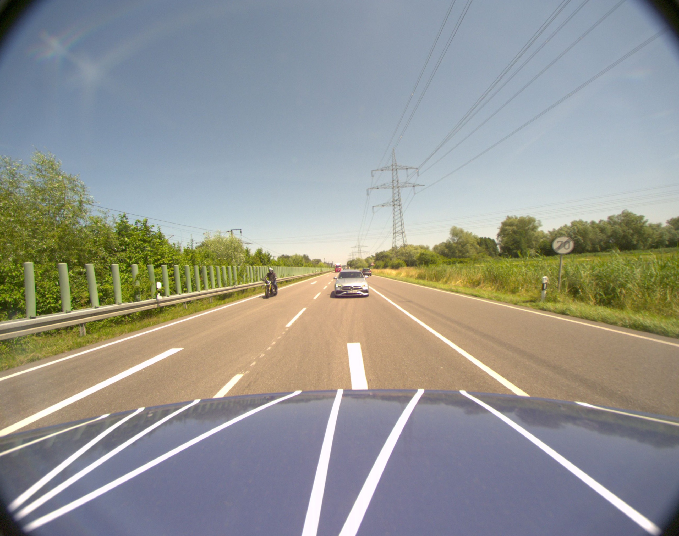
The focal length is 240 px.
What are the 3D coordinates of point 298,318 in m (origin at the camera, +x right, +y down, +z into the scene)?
(-1.51, 1.71, 8.52)

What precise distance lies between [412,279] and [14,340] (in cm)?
2587

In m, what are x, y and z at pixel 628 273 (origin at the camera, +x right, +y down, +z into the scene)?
(9.76, 0.11, 8.09)

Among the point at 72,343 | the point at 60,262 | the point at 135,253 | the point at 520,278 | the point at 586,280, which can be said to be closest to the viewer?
the point at 72,343

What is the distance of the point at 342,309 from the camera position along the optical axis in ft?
32.0

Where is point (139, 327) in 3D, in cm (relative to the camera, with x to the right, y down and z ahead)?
(-643, 182, 762)

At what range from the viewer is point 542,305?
8146mm

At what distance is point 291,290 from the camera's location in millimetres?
19292

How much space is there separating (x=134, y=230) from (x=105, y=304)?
163 inches

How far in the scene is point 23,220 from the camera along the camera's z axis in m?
7.27

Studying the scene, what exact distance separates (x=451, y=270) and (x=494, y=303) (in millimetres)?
11418

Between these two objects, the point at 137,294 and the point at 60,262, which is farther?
the point at 60,262

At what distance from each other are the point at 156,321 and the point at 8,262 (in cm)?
416

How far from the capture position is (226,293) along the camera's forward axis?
43.0ft

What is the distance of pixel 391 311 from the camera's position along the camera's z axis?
874cm

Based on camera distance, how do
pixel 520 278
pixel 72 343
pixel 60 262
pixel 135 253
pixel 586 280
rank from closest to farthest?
pixel 72 343 → pixel 60 262 → pixel 586 280 → pixel 135 253 → pixel 520 278

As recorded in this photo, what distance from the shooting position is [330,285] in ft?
73.0

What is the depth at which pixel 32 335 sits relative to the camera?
16.4 ft

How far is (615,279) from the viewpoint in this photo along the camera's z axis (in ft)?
29.9

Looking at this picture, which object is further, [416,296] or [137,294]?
[416,296]

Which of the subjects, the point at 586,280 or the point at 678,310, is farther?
the point at 586,280

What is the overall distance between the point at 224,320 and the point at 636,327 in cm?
1111

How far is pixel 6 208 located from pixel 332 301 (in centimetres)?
1138
